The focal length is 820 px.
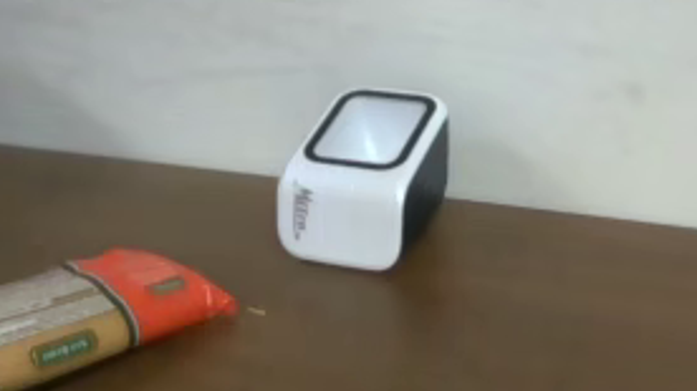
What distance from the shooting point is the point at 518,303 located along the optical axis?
49.9 centimetres

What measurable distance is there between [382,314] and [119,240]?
220 mm

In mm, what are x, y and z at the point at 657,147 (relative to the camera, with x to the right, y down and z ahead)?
(224, -36, 573)

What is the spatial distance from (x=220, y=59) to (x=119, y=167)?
0.139 m

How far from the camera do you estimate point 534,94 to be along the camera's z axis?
60.0 centimetres

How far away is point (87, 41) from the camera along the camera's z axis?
29.81 inches

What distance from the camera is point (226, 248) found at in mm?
595

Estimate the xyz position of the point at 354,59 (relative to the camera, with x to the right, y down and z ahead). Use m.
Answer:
(0.008, -0.103, 0.654)

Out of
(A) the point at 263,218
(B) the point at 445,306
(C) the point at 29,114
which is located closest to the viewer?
(B) the point at 445,306

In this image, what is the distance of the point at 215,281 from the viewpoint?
0.550 metres

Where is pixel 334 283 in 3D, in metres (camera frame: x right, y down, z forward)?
(-0.007, 0.058, 0.536)

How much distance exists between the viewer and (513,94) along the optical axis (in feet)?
1.992

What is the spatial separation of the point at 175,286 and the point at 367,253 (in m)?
0.126

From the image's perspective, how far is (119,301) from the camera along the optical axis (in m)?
0.456

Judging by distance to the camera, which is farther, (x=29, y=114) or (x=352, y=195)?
(x=29, y=114)

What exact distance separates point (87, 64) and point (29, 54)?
59 millimetres

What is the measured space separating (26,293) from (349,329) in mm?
168

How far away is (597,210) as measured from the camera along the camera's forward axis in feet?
2.002

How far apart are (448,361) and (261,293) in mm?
142

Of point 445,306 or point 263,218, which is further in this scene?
point 263,218

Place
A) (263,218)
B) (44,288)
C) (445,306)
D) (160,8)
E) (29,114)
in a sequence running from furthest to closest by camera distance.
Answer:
(29,114), (160,8), (263,218), (445,306), (44,288)

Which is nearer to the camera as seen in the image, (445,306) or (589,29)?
(445,306)

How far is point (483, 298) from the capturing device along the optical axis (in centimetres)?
50.5
